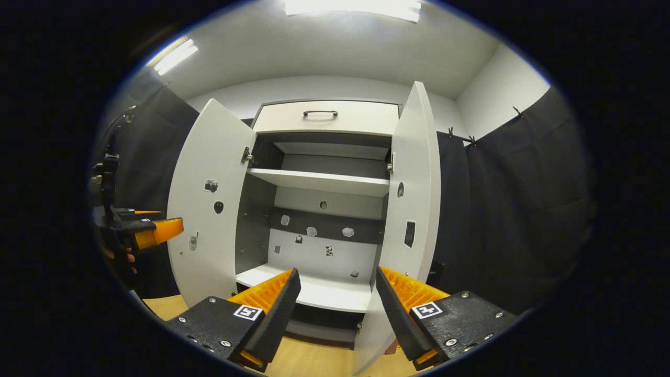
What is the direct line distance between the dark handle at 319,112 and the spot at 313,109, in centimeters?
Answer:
Measured point to point, the dark handle at 319,112 and the spot at 313,109 are 2.9 centimeters apart.
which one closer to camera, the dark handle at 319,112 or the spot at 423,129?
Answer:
Between the dark handle at 319,112 and the spot at 423,129, the one that comes first in depth is the spot at 423,129.
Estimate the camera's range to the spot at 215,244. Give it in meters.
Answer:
The depth of the spot at 215,244 is 0.362 meters.
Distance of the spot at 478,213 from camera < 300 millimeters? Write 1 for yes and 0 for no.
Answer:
0
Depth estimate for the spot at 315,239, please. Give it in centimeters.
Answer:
The camera sees the spot at 315,239 at a depth of 68.2 centimeters.
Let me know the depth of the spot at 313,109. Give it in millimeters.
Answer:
Seen from the camera, the spot at 313,109 lies at a depth of 486 millimeters.
